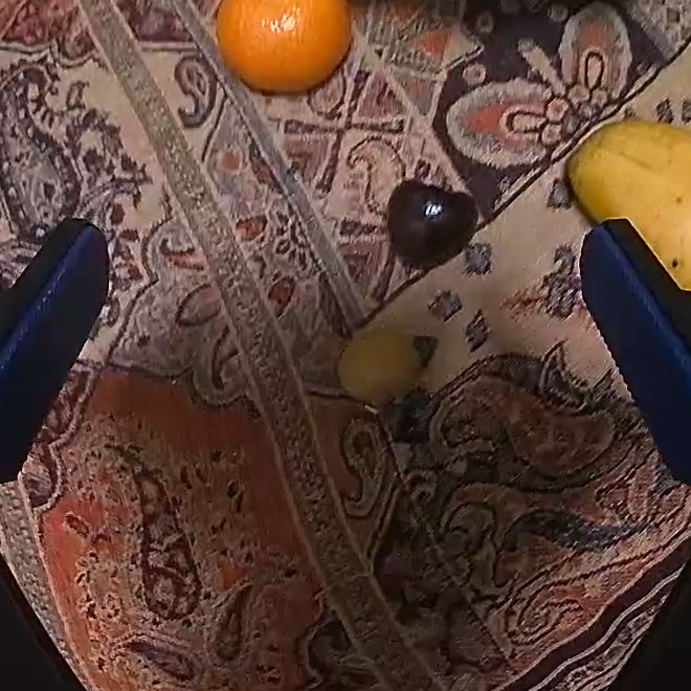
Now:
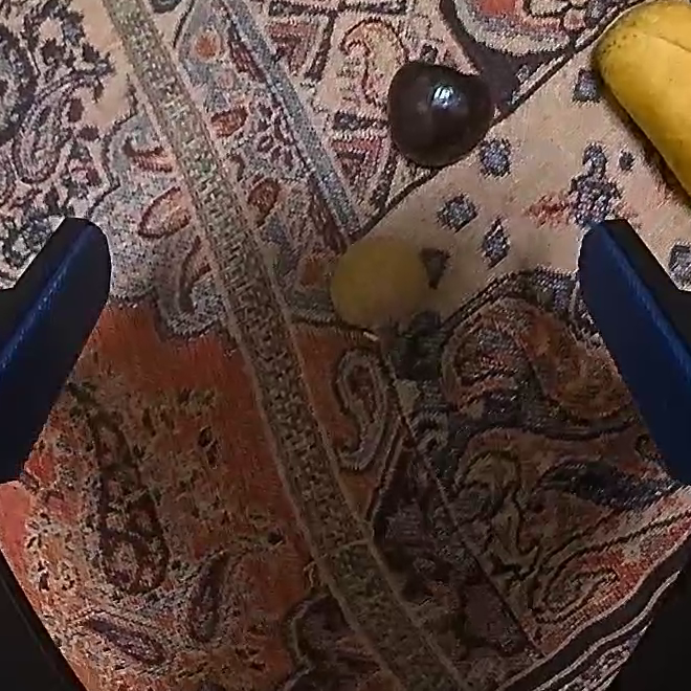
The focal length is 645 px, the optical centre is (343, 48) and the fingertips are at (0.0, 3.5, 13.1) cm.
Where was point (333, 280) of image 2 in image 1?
[341, 361]
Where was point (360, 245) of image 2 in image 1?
[363, 332]
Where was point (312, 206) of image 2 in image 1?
[322, 300]
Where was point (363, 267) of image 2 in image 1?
[366, 350]
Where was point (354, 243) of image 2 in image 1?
[358, 330]
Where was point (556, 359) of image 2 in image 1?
[527, 426]
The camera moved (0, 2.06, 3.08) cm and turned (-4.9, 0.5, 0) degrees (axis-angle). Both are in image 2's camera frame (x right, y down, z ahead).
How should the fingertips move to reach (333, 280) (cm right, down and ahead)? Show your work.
Match in image 1: (341, 361)
Lens distortion: too large to triangulate
Depth by eye ≈ 14.5 cm
Right of the camera ≈ -0.2 cm
Down from the camera ≈ 5.4 cm
From the fingertips = (right, down, depth) − fingertips = (-0.2, 5.4, 14.5) − (0.0, 3.5, 13.1) = (-0.2, 1.9, 1.4) cm
Between the fingers? no
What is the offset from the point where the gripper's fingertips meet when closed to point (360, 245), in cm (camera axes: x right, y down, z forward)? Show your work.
Match in image 1: (363, 332)
Lens distortion: too large to triangulate
Depth by eye ≈ 14.9 cm
Right of the camera = (x − centre x) × depth ÷ focal length = (360 − 343) × 14.9 ÷ 645 = 0.4 cm
Down from the camera = (y − centre y) × depth ÷ focal length = (245 − 48) × 14.9 ÷ 645 = 4.6 cm
From the fingertips = (right, down, depth) − fingertips = (0.4, 4.6, 14.9) − (0.0, 3.5, 13.1) = (0.4, 1.1, 1.8) cm
Between the fingers? maybe
